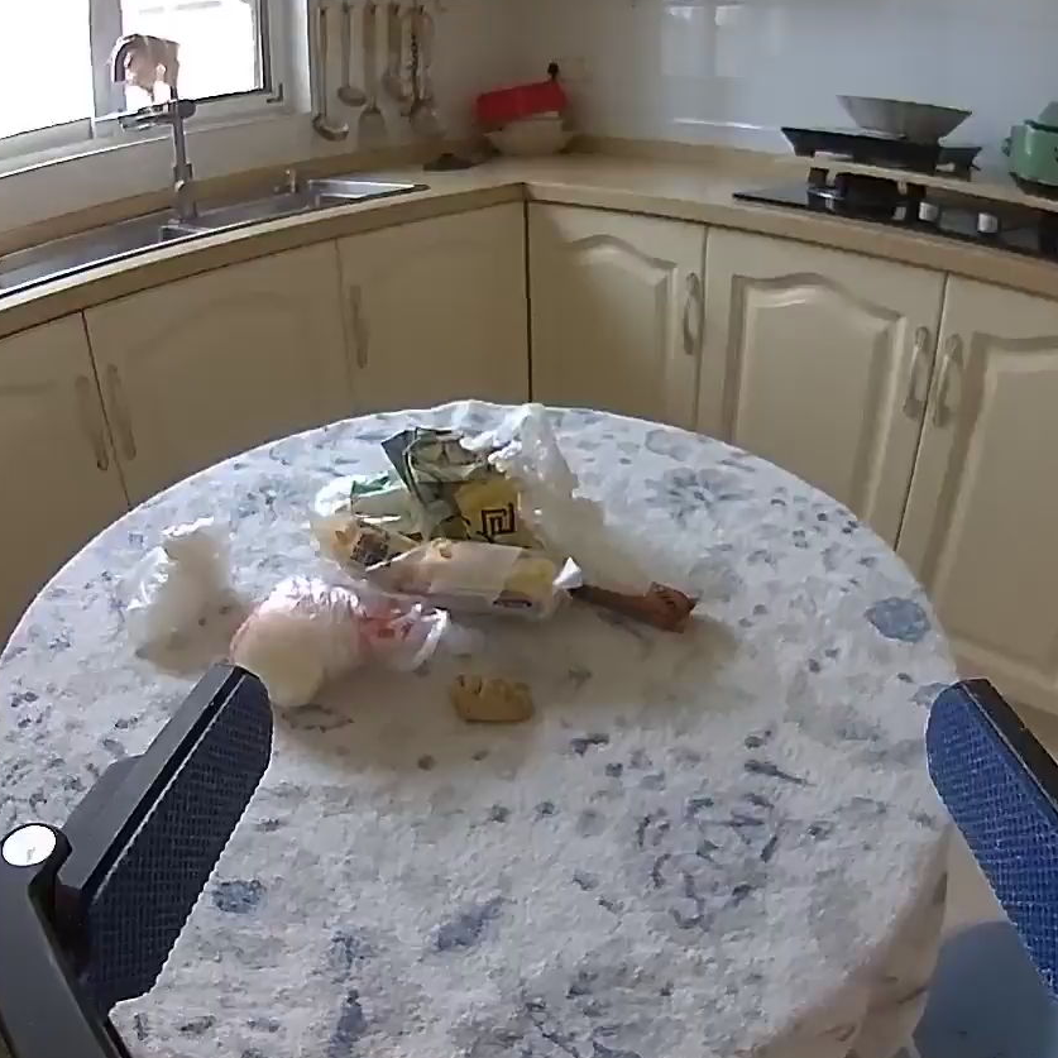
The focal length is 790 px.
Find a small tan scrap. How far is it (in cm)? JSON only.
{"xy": [493, 699], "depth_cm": 36.0}
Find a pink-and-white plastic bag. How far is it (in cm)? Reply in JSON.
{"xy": [329, 640], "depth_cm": 35.8}
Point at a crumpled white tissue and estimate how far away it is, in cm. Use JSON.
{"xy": [190, 577], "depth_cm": 41.5}
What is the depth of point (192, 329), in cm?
100.9
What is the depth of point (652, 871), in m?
0.28
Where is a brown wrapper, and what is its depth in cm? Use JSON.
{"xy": [657, 608], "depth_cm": 42.1}
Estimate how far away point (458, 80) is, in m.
1.87
